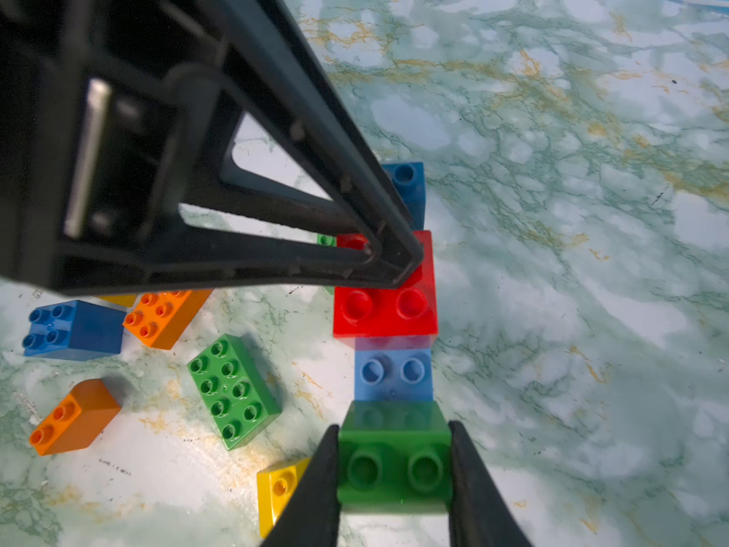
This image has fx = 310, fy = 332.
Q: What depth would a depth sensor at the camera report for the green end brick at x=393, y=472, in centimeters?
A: 8.2
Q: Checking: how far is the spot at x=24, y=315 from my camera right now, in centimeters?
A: 26.9
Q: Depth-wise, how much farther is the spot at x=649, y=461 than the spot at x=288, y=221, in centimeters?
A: 6.9
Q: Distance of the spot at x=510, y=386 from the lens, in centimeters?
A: 19.7
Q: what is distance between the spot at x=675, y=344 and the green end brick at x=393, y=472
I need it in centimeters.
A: 22.3
